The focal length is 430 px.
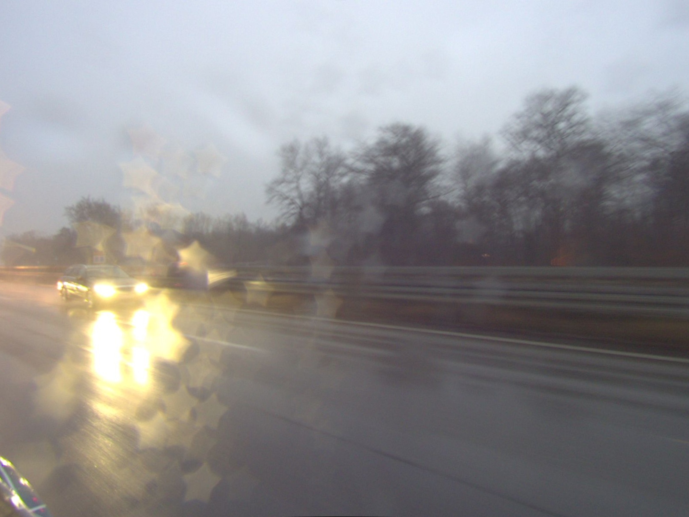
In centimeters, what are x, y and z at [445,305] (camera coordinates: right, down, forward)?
(233, 105, 988)

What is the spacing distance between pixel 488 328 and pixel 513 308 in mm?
875

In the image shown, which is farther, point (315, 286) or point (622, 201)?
point (622, 201)

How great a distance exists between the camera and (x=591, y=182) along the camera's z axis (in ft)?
113

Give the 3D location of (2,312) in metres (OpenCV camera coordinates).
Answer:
(-11.97, 1.82, 15.01)

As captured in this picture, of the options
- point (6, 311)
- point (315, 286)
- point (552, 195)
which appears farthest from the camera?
point (552, 195)

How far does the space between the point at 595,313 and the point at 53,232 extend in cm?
920

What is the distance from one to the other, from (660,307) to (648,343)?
883mm

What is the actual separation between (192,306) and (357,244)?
29299 millimetres

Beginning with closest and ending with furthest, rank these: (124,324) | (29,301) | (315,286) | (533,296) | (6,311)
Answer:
(533,296), (124,324), (315,286), (6,311), (29,301)

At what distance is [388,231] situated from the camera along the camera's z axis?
1999 inches

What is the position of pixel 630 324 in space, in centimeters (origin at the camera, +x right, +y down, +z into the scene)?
(540, 121, 815)

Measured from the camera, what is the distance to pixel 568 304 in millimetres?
8608

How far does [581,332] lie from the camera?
7997 millimetres

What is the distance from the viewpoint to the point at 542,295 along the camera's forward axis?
29.3 feet

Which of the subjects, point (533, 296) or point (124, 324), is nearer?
point (533, 296)

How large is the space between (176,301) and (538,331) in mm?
14326

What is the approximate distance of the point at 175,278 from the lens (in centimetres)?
1976

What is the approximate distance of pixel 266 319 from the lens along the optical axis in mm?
11564

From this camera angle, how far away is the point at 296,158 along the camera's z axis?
2.24 metres

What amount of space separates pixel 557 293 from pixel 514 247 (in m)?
1.35

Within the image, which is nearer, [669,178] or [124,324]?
[124,324]

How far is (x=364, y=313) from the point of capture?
36.7 feet
